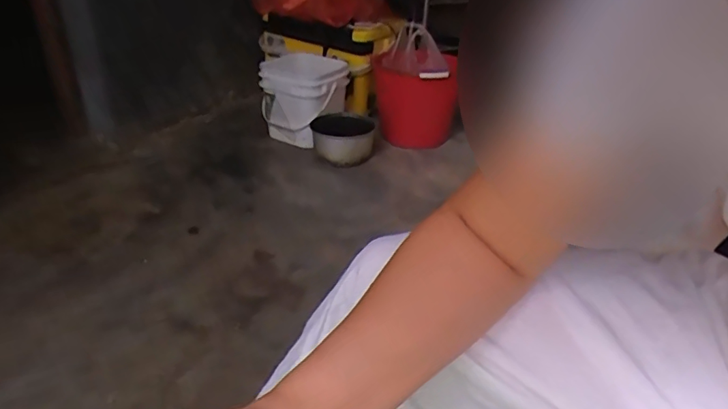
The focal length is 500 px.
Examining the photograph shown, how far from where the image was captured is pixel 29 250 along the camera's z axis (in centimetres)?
114.9

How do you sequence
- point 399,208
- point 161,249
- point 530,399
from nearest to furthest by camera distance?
point 530,399
point 161,249
point 399,208

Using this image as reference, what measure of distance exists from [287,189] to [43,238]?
1.918 feet

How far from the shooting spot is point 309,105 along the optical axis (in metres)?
1.60

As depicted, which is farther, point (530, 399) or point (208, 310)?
point (208, 310)

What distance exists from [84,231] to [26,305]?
236 millimetres

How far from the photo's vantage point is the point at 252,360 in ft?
3.07

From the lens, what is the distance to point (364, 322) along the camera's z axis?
350 mm

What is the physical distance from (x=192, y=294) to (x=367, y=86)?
103.8 cm

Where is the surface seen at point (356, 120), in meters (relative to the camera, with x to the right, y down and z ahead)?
(-0.026, -0.276, 1.655)

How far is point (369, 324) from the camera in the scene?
0.35 meters

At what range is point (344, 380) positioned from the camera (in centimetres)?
31.4

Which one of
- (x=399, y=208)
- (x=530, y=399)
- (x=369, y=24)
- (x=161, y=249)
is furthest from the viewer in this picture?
(x=369, y=24)

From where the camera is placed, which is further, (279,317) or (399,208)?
(399,208)

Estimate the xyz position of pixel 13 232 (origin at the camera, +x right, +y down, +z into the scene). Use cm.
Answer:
(-78.1, 6.1, 112.4)

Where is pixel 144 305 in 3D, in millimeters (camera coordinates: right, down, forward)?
(-442, 203, 1014)

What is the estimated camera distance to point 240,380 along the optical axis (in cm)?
87.6

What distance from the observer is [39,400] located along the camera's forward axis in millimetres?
855

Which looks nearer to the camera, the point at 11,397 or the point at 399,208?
the point at 11,397

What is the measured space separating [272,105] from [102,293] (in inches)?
32.16

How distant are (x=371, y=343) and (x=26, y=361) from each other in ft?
2.79

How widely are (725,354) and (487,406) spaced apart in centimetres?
18.8

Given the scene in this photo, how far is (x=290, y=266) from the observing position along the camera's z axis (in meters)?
1.20
